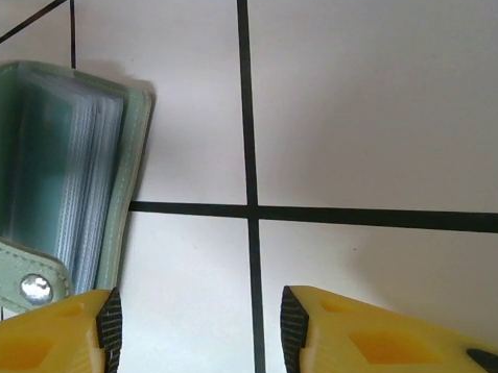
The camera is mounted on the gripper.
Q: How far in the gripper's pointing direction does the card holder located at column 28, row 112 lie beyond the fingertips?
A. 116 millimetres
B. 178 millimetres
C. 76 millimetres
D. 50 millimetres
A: C.
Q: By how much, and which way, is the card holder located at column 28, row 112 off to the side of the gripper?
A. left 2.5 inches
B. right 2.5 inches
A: A.
